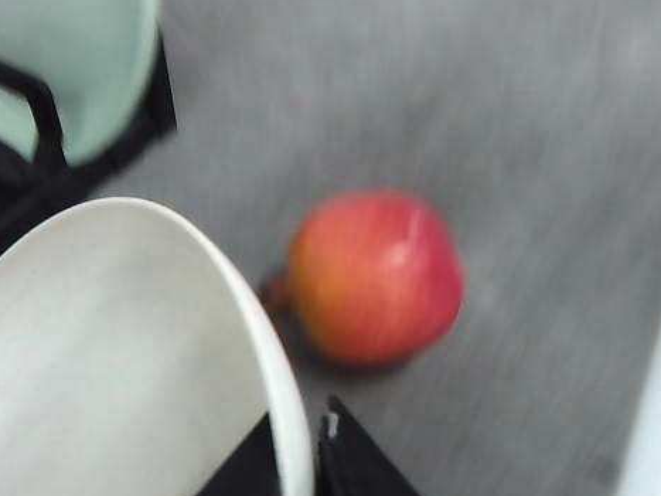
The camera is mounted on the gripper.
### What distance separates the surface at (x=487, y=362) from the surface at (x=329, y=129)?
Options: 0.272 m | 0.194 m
0.194 m

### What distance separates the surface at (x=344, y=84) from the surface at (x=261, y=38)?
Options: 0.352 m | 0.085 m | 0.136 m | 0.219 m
0.085 m

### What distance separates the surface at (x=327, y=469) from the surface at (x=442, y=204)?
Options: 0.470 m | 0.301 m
0.301 m

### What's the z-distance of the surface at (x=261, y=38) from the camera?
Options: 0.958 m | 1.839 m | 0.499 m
0.499 m

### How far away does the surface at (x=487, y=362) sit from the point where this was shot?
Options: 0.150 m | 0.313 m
0.313 m

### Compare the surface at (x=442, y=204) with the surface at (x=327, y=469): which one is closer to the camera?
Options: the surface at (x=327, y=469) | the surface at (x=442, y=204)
the surface at (x=327, y=469)

